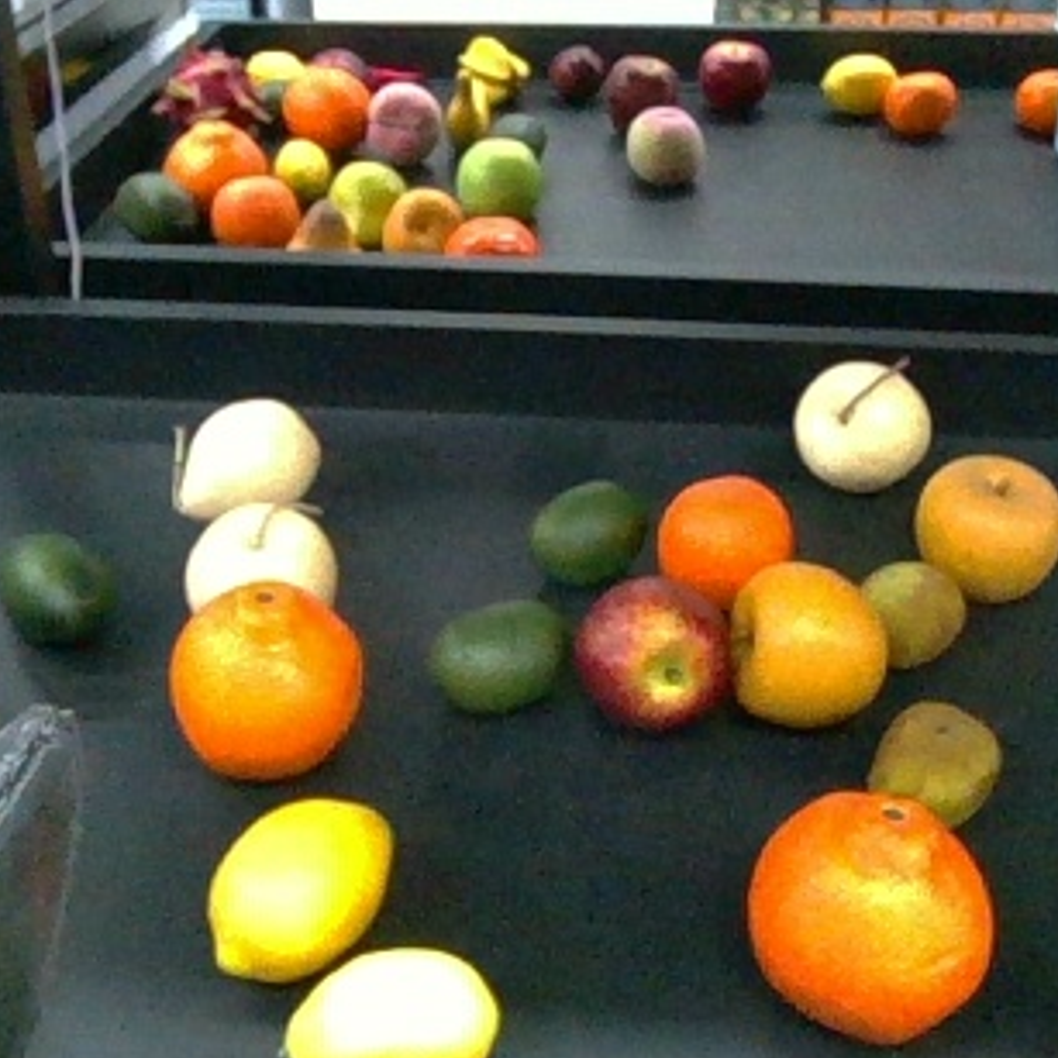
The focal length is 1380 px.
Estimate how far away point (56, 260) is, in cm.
112.6
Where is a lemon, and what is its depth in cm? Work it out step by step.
Pixel: (301, 887)
Endpoints: (208, 890), (387, 890)
Size in the image = 387 − 208 = 179 px
Physical size ≈ 8.0 cm
Depth = focal length × physical size / size in the image = 1380 × 8.0 / 179 = 61.7 cm
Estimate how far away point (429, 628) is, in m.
0.796
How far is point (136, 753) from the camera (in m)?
0.711
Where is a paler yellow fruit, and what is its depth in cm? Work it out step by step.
Pixel: (391, 1025)
Endpoints: (284, 1030), (497, 1030)
Size in the image = 497 − 284 = 213 px
Physical size ≈ 8.7 cm
Depth = focal length × physical size / size in the image = 1380 × 8.7 / 213 = 56.4 cm
